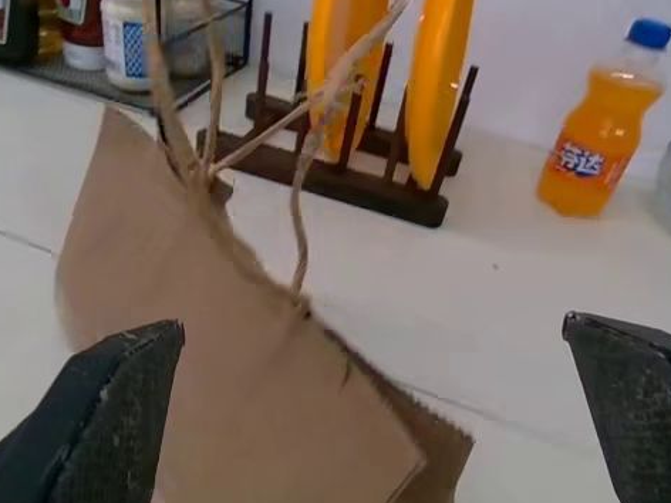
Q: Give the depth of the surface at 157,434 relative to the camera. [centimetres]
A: Around 8.8 cm.
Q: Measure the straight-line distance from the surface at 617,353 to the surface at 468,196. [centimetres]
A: Around 42.0 cm.
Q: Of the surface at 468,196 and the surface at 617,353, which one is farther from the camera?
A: The surface at 468,196.
